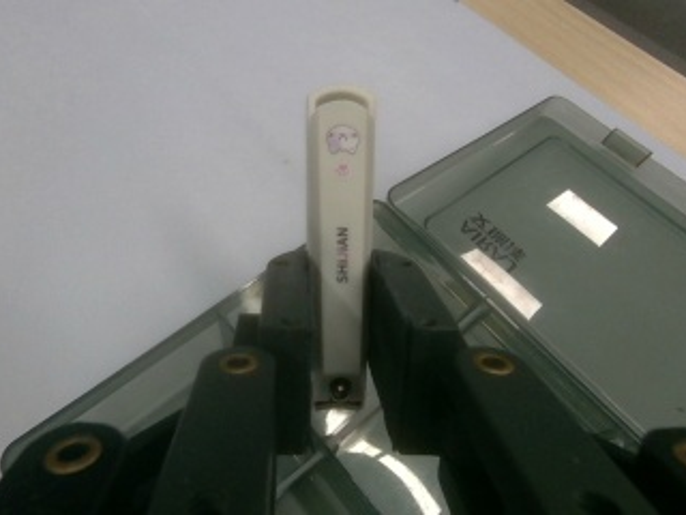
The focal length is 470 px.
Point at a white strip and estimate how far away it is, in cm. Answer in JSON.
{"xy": [571, 209], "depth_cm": 20.3}
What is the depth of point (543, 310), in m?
0.179
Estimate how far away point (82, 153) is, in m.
0.210
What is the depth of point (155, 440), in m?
0.064
